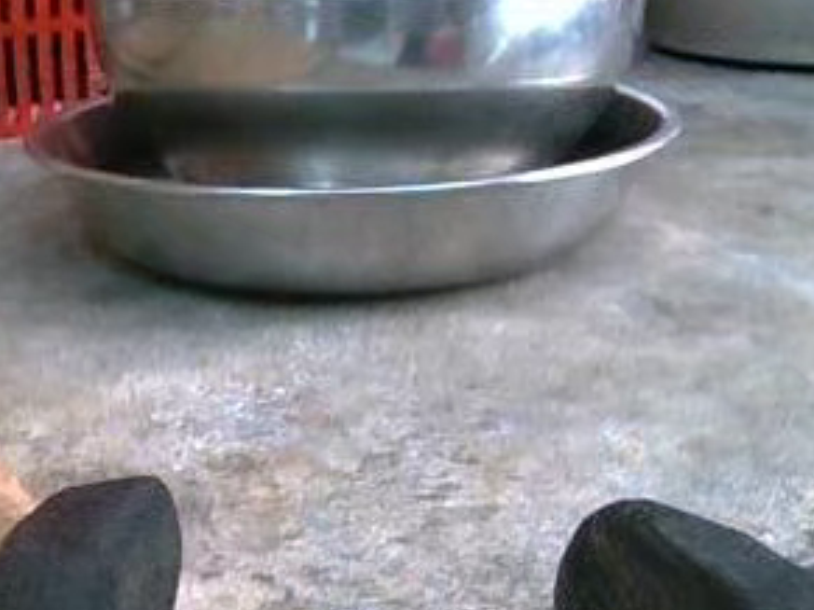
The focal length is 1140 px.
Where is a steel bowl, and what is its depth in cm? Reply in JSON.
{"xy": [393, 57], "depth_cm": 24.5}
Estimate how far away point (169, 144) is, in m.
0.280
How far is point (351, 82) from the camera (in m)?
0.249
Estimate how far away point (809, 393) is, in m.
0.210
